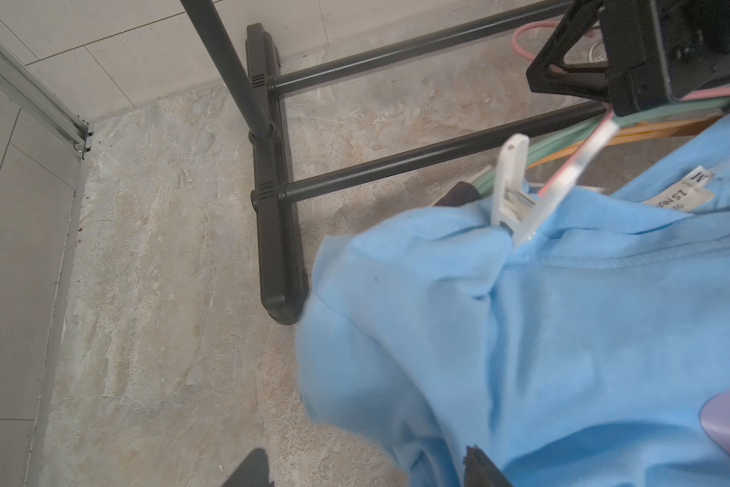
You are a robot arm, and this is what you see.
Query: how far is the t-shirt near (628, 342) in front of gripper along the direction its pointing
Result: 0.059 meters
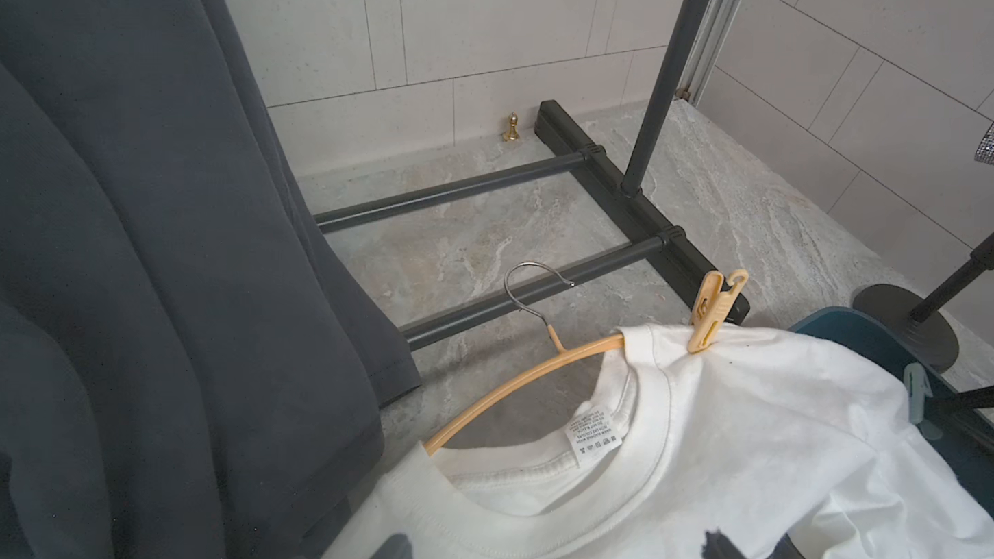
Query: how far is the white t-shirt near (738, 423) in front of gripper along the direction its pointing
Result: 0.157 meters
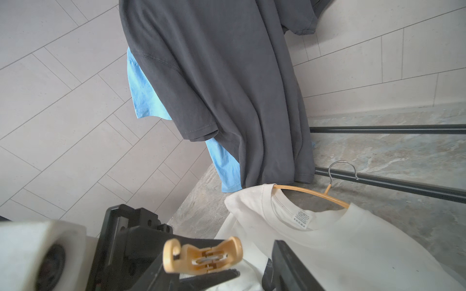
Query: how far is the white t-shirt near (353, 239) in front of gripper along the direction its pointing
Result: 0.106 meters
